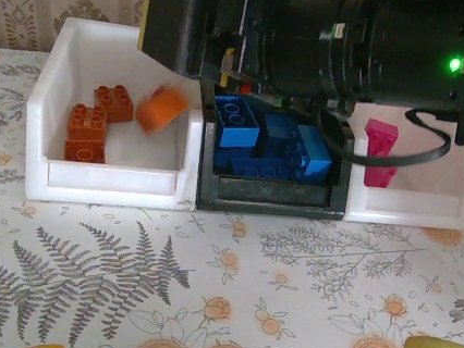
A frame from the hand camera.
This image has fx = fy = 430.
- Which way in the image should the orange-brown brick seen at <112, 98> be dragged so it ends up nearer the pink lego seen at <383, 135>, right or left?
- Right
- Before grasping, the arm should get the pink lego seen at <383, 135> into the image centre. Should the camera yaw left or right?
- Right
